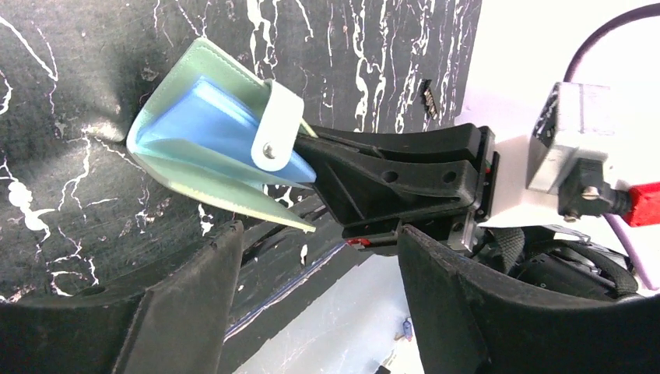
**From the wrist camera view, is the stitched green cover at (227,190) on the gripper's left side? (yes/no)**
yes

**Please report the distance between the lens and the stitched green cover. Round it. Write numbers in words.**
eighteen centimetres

